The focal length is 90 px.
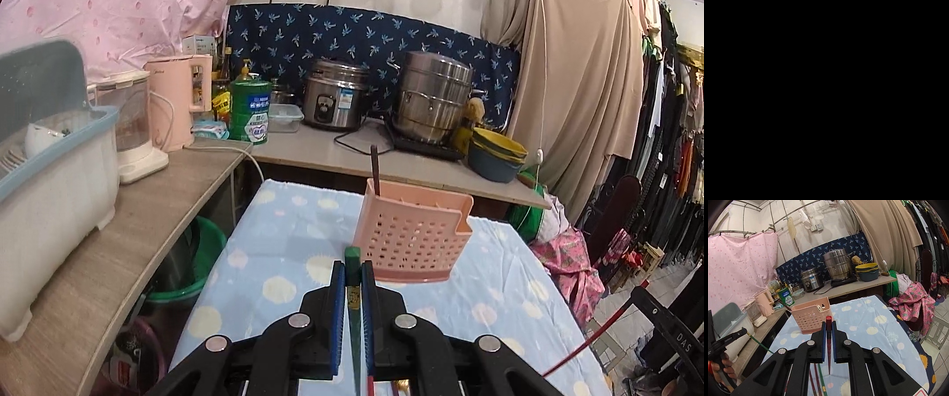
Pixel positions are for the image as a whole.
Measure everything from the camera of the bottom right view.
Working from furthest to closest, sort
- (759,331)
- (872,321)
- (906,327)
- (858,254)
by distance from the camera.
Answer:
1. (858,254)
2. (759,331)
3. (872,321)
4. (906,327)

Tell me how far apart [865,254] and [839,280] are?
0.512 metres

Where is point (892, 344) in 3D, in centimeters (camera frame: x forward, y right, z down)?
(24.5, 21.9, 14.9)

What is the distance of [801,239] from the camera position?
3.811ft

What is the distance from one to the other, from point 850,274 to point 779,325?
2.991 feet

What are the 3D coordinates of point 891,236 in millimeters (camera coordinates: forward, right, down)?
(783, 802, -835)

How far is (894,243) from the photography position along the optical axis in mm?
806

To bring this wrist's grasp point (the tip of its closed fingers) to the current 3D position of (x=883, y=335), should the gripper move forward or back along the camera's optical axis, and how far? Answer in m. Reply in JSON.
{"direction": "forward", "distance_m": 0.164}

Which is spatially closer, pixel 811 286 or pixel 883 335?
pixel 883 335

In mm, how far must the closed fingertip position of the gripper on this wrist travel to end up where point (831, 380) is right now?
221

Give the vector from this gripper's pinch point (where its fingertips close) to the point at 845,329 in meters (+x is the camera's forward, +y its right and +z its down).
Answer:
(0.275, 0.071, 0.091)

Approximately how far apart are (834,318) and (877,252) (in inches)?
40.24

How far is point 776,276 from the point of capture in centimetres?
132.6

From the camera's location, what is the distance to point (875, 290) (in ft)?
2.723

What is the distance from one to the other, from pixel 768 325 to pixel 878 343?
715 mm

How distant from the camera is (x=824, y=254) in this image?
866 millimetres

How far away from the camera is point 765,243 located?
94.0 centimetres

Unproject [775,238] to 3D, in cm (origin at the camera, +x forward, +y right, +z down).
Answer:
(106.7, -88.0, -101.9)

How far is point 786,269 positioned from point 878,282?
50.16 inches

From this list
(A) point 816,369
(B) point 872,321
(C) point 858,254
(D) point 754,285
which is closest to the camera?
(A) point 816,369

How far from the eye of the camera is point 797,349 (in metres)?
0.063

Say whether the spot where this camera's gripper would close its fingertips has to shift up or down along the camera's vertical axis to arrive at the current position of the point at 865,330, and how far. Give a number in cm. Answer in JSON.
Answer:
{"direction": "down", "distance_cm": 8.4}

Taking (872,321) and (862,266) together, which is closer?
(872,321)

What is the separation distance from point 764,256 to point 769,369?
1451mm

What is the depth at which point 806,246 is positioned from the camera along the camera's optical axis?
121.4 cm

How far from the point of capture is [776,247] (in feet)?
3.813

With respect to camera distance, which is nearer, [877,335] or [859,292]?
[877,335]
